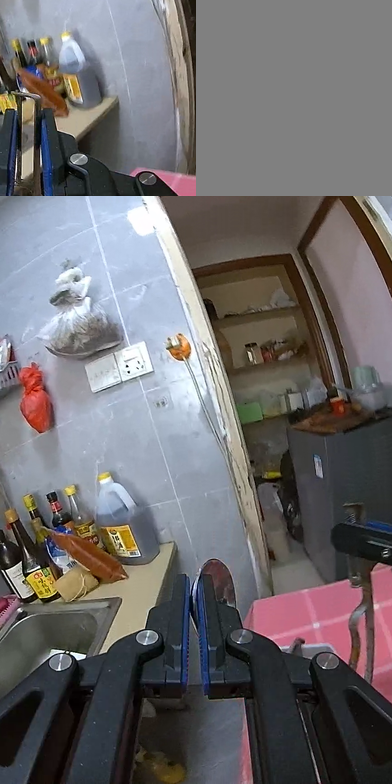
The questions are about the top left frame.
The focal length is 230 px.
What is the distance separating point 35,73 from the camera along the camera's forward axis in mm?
830

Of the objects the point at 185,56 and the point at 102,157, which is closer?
the point at 185,56

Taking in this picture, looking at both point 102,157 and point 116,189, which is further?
point 102,157

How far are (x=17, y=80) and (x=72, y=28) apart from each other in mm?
270

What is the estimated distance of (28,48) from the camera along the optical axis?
2.752 ft

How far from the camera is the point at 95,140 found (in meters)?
0.94

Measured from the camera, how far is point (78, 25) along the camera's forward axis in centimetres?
73.6

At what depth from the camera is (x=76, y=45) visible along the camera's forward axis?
2.307 ft

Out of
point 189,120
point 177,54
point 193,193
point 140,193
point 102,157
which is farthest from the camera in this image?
point 102,157

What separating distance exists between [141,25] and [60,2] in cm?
29.7

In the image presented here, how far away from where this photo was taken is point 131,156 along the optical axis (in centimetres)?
86.7

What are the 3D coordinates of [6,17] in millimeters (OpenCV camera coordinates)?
(-397, -356, 906)

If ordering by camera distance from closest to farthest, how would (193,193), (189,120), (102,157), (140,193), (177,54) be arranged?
(140,193), (193,193), (177,54), (189,120), (102,157)

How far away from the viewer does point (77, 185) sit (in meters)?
0.08

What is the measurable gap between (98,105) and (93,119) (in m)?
0.08

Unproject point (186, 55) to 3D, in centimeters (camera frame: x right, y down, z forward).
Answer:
(26.8, -11.0, 63.2)

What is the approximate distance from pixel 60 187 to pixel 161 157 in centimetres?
78.4

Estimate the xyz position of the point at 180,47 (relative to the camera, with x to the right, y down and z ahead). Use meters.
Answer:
(0.243, -0.128, 0.614)

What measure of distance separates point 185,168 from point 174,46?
1.467 feet

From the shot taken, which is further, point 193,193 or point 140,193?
point 193,193

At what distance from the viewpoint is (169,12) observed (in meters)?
0.58

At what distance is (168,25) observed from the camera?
59.9 cm

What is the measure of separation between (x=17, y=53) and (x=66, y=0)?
0.32m
